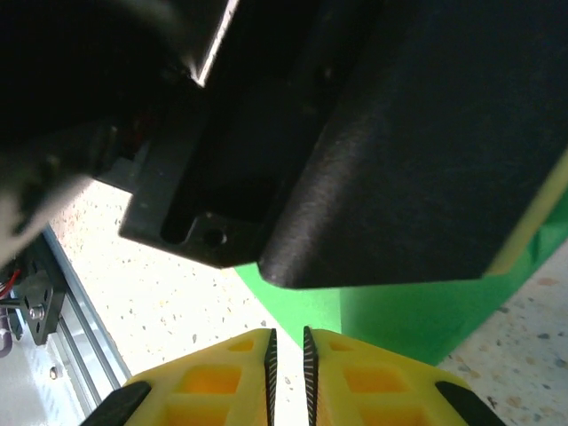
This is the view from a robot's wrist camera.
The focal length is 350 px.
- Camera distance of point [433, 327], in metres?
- Roughly 0.099 metres.
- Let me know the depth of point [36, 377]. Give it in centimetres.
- Roughly 31.5 centimetres.
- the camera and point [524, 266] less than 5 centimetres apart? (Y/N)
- N.
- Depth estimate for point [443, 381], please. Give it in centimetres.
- Roughly 6.3 centimetres.
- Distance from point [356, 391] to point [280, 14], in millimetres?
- Roughly 65 millimetres.
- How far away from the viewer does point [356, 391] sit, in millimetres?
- Roughly 66 millimetres.
